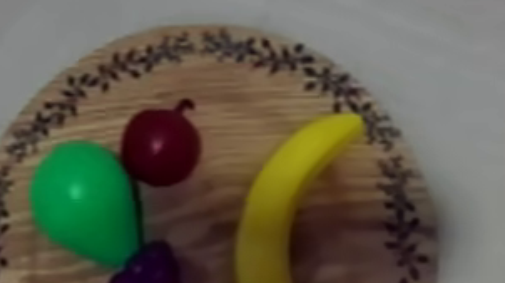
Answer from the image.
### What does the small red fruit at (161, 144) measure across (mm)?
Roughly 47 millimeters.

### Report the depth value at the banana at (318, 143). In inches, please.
Roughly 14.7 inches.

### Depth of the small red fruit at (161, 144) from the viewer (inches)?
Roughly 14.5 inches.

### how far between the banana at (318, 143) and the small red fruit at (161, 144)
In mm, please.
Roughly 91 millimeters.

